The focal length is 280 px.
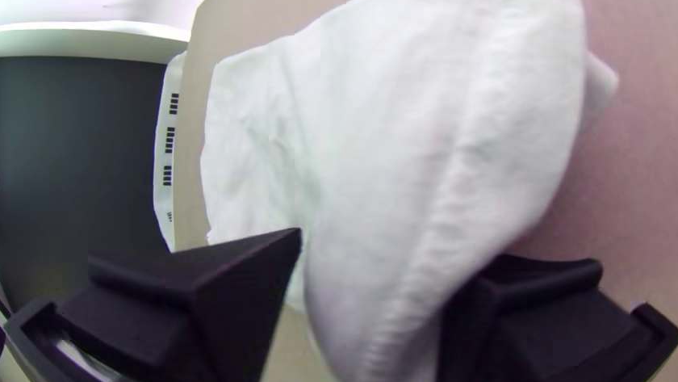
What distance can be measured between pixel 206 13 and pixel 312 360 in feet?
1.920

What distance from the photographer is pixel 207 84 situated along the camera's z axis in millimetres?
367

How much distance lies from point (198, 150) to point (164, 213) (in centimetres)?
65.6

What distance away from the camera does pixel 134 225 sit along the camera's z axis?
123.7cm

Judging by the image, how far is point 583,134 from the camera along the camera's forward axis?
73 millimetres

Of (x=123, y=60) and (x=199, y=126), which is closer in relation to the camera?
(x=199, y=126)

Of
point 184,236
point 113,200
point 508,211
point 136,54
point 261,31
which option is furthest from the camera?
point 113,200

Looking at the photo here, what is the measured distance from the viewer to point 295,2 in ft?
0.645

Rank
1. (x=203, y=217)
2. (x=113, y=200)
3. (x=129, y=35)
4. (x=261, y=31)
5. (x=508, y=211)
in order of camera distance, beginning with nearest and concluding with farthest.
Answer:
(x=508, y=211)
(x=261, y=31)
(x=203, y=217)
(x=129, y=35)
(x=113, y=200)

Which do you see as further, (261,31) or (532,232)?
(261,31)

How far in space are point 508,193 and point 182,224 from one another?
0.610 meters

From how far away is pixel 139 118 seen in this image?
1153mm

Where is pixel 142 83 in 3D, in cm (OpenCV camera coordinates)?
(-105.1, -53.4, 111.3)

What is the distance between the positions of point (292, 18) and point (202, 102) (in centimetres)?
25.6

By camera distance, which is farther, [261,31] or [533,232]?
[261,31]

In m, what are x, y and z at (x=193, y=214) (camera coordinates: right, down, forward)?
(-0.255, 0.046, 0.438)

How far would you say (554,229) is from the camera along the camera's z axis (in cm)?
8.4

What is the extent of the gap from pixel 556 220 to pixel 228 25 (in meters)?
0.413

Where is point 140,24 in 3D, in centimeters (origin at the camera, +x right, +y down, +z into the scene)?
(-72.6, -57.0, 66.8)

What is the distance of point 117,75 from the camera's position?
1001mm

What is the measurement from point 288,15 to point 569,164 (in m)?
0.233

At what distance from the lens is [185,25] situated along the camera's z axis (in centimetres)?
69.5

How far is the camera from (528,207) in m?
0.067
